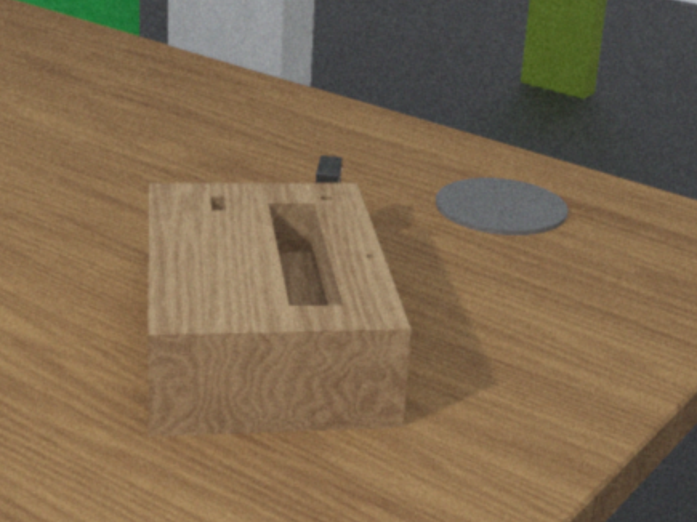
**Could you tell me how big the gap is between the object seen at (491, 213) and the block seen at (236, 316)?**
11 centimetres

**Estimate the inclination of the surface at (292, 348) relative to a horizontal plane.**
90°

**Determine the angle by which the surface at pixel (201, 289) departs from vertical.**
90°

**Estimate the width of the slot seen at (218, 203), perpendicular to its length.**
1 centimetre

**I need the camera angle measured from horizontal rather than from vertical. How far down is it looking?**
26°

